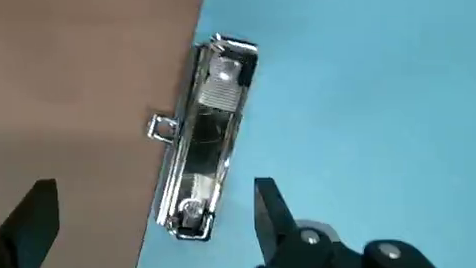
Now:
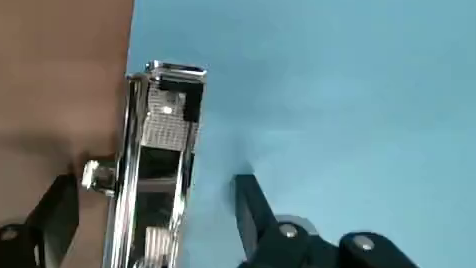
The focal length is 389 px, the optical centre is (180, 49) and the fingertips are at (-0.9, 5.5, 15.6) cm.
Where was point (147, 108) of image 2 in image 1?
[208, 71]
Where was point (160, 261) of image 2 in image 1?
[203, 204]
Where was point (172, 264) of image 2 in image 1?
[213, 207]
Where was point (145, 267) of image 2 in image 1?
[190, 208]
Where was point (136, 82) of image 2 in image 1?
[202, 49]
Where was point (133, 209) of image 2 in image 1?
[186, 158]
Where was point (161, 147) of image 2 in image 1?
[215, 106]
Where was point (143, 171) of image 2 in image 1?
[198, 125]
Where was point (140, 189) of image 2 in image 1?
[193, 140]
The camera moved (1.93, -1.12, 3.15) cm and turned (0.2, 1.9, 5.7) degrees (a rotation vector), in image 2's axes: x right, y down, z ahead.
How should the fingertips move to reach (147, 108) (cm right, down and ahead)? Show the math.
In image 1: (208, 71)
Lens distortion: small
Corrected for the turn = (208, 71) rotated by (-0.2, -1.9, -5.7) degrees = (197, 70)
Disparity in x = 197 - 147 = 50 px
Pixels from centre = 197 - 180 = 17 px
Depth = (focal length × move right - pixels from centre × move ahead) / disparity = (389 × 1.93 - 17 × 3.15) / 50 = (750.77 - 53.55) / 50 = 697.22 / 50 = 13.9 cm
Right of the camera = (x - centre x) × depth / focal length = (147 - 180) × 13.9 / 389 = -1.2 cm
Down from the camera = (y - centre y) × depth / focal length = (108 - 49) × 13.9 / 389 = 2.1 cm
From the fingertips = (right, down, depth) - fingertips = (-1.2, 2.1, 13.9) - (-0.9, 5.5, 15.6) = (-0.3, -3.4, -1.7) cm
Between the fingers? no
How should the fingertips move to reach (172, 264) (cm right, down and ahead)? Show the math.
In image 1: (213, 207)
Lens distortion: small
Corrected for the turn = (213, 207) rotated by (-0.2, -1.9, -5.7) degrees = (216, 205)
Disparity in y = 205 - 264 = -59 px
Pixels from centre = 205 - 49 = 156 px
Depth = (focal length × move down - pixels from centre × move ahead) / disparity = (389 × (-1.12) - 156 × 3.15) / (-59) = (-435.68 - 491.4) / (-59) = -927.08 / (-59) = 15.7 cm
Right of the camera = (x - centre x) × depth / focal length = (172 - 180) × 15.7 / 389 = -0.3 cm
Down from the camera = (y - centre y) × depth / focal length = (264 - 49) × 15.7 / 389 = 8.7 cm
From the fingertips = (right, down, depth) - fingertips = (-0.3, 8.7, 15.7) - (-0.9, 5.5, 15.6) = (0.6, 3.2, 0.1) cm
Between the fingers? no
